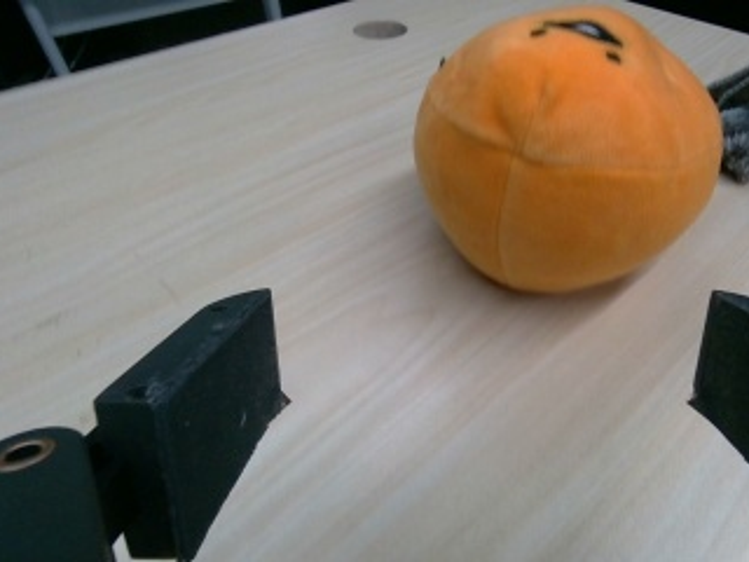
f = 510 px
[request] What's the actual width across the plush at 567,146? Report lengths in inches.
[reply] 4.3
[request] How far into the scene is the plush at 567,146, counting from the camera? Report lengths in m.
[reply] 0.163
